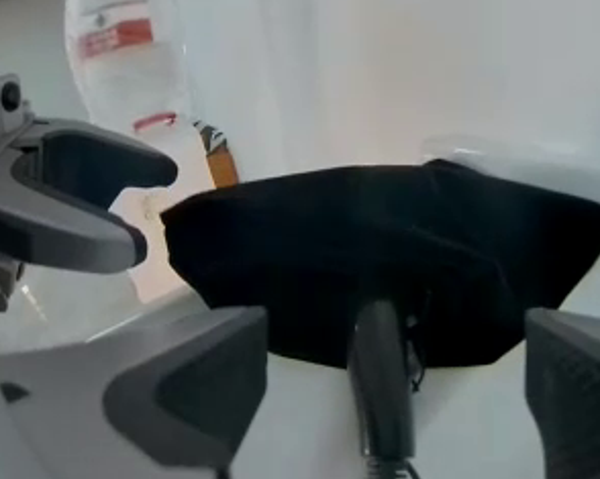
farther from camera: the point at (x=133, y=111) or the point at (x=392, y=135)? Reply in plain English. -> The point at (x=133, y=111) is farther.
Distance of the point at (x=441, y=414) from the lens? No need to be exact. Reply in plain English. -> About 6 inches from the camera.
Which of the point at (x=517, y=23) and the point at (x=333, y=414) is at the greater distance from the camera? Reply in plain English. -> I'd go with the point at (x=517, y=23).
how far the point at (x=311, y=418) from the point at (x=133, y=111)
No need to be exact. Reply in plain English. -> About 29 inches apart.
